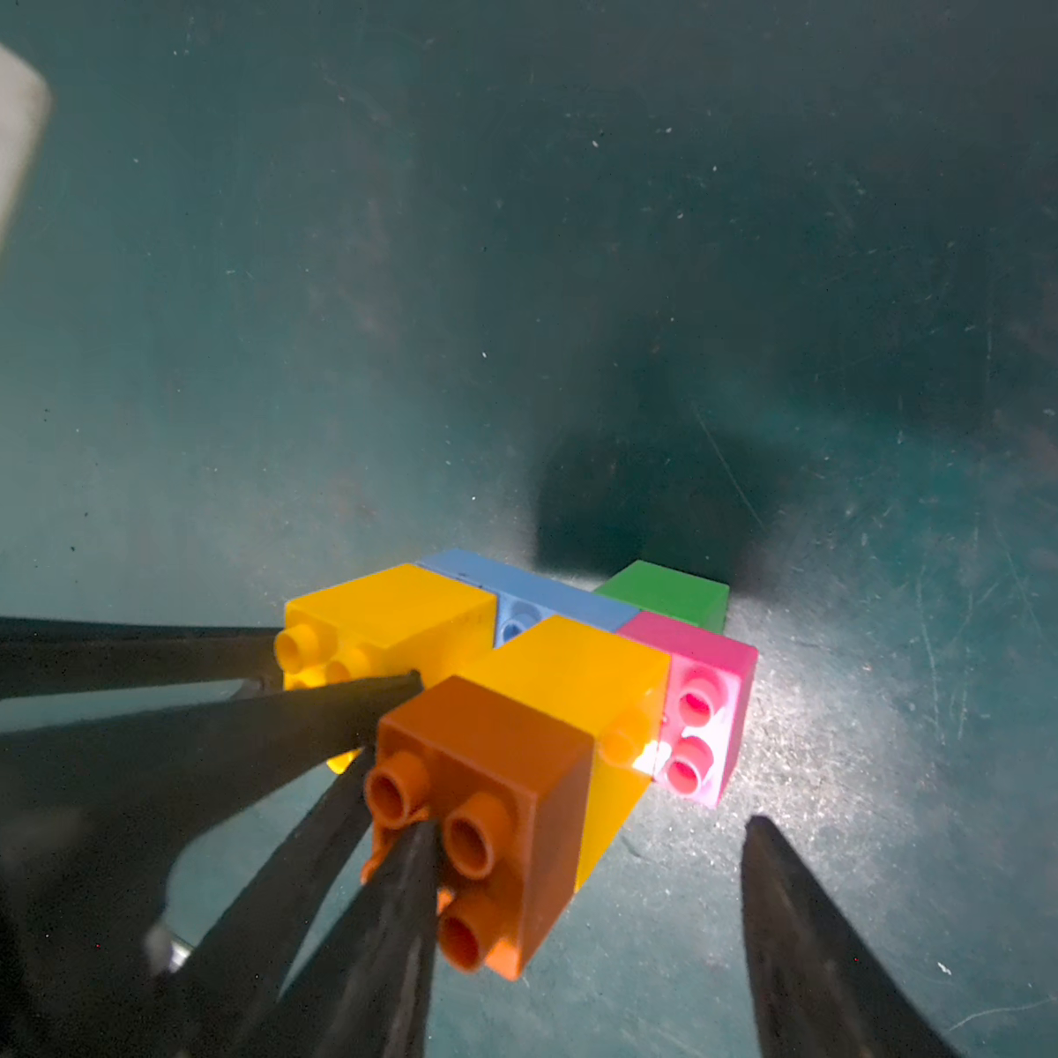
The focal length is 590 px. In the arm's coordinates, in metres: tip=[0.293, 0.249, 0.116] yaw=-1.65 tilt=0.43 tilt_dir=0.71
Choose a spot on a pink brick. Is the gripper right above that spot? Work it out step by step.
Pink brick: at (712, 663)
Where the gripper would land: (576, 859)
Error right in the picture ≈ 0.018 m
Error up in the picture ≈ 0.017 m
Picture right, in the arm's axes = (cos(yaw), sin(yaw)) = (cos(-1.65), sin(-1.65)) = (-0.079, -0.997)
Picture up, in the arm's axes = (-sin(yaw), cos(yaw)) = (0.997, -0.079)
Move = error right × picture right + error up × picture up = 0.018 × (-0.079, -0.997) + 0.017 × (0.997, -0.079) = (0.016, -0.019) m
New position = tip + move = (0.293, 0.249) + (0.016, -0.019) = (0.309, 0.230) m
Distance to move = √(0.016² + (-0.019)²) = 0.025 m
Lined up (within 0.02 m)? 0.025 ≥ 0.02, so no
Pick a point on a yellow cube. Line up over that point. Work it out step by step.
Yellow cube: at (571, 670)
Where the gripper would land: (576, 859)
Error right in the picture ≈ -0.009 m
Error up in the picture ≈ 0.019 m
Picture right, in the arm's axes = (cos(yaw), sin(yaw)) = (cos(-1.65), sin(-1.65)) = (-0.079, -0.997)
Picture up, in the arm's axes = (-sin(yaw), cos(yaw)) = (0.997, -0.079)
Move = error right × picture right + error up × picture up = -0.009 × (-0.079, -0.997) + 0.019 × (0.997, -0.079) = (0.020, 0.007) m
New position = tip + move = (0.293, 0.249) + (0.020, 0.007) = (0.313, 0.256) m
Distance to move = √(0.020² + 0.007²) = 0.021 m
Lined up before moving (within 0.02 m)? 0.021 ≥ 0.02, so no
